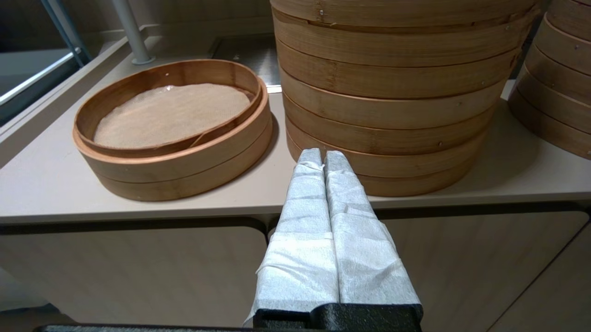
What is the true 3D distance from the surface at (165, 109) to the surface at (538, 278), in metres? roughly 0.645m
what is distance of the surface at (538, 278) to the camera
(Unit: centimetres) Somewhere near 46.2cm.
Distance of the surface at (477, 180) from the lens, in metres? Somewhere near 0.373m.
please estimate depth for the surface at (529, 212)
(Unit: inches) The depth is 14.3in.
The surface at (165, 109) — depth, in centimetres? It's about 48.5cm away.
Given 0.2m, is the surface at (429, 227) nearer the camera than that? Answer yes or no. No.
